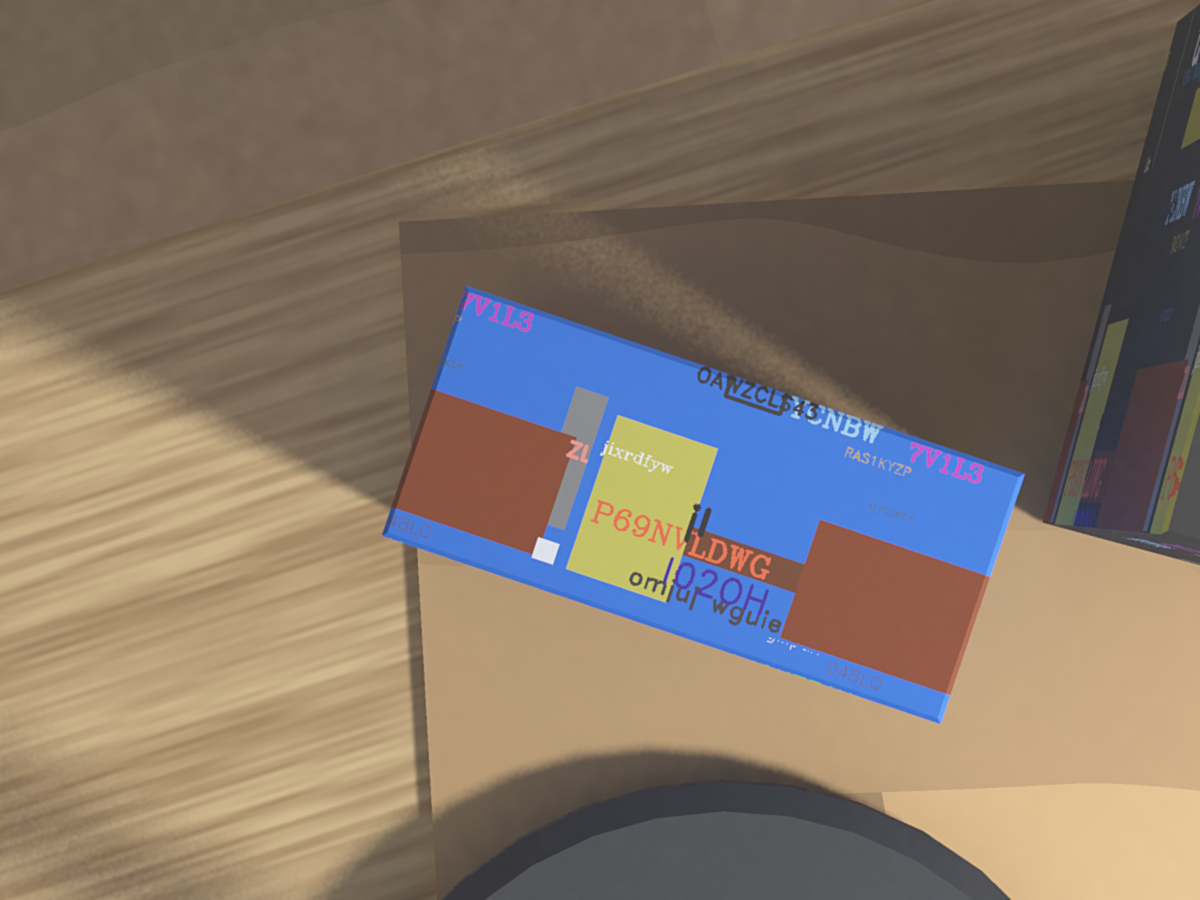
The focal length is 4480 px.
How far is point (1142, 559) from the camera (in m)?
0.848
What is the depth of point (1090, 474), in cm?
78.6
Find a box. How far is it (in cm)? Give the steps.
Position in the image: (703, 504)
Edge pixels: (424, 411), (982, 599)
Size in the image = √((982 − 424)² + (599 − 411)²) = 589 px
Physical size ≈ 9.0 cm
Depth = focal length × physical size ÷ size in the image = 4480 × 9.0 ÷ 589 = 68.5 cm
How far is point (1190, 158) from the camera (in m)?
0.763
